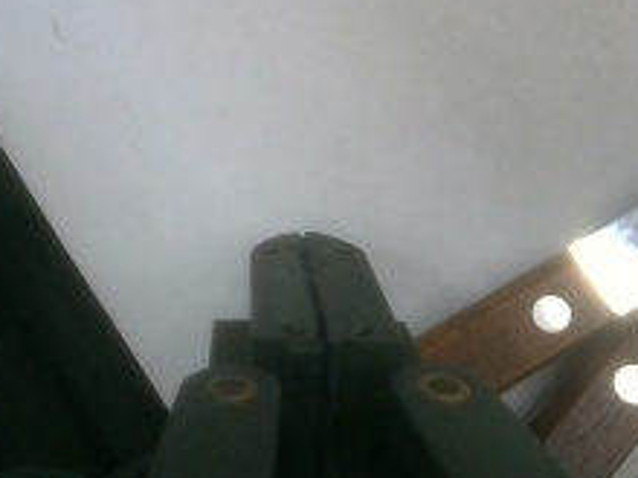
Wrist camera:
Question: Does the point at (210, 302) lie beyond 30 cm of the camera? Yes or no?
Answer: No

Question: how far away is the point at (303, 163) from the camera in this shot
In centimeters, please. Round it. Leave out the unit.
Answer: 12

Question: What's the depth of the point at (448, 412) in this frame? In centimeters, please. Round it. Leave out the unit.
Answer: 7

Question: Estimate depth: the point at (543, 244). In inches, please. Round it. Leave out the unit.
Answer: 5

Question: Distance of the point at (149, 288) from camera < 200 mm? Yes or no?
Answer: Yes

